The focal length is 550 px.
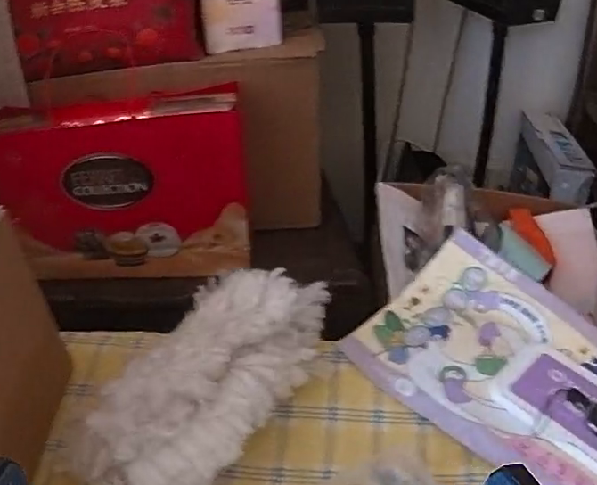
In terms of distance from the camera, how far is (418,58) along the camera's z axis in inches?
38.15

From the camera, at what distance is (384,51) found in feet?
3.176

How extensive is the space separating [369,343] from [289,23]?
0.545 metres

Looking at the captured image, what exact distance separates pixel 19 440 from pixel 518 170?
40.60 inches

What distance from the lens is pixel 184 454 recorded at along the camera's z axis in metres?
0.270

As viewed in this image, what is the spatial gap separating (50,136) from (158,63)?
15.7 centimetres

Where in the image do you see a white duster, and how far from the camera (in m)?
[200, 390], 0.295 m

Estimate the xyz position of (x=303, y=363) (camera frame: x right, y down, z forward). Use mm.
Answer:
(3, 77, 344)

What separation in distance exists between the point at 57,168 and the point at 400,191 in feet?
1.491

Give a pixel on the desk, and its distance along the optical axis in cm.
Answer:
(360, 426), 33.8 cm

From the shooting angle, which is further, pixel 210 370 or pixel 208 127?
pixel 208 127

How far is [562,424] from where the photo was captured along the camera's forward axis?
29.8 centimetres

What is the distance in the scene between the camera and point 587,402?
0.303 meters

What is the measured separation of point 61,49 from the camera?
59.9cm

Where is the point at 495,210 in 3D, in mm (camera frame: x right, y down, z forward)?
(294, -52, 782)

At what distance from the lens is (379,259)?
2.364 ft

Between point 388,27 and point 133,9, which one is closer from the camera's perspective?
point 133,9

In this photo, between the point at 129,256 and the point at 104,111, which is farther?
the point at 129,256

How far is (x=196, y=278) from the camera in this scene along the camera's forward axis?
0.717 metres
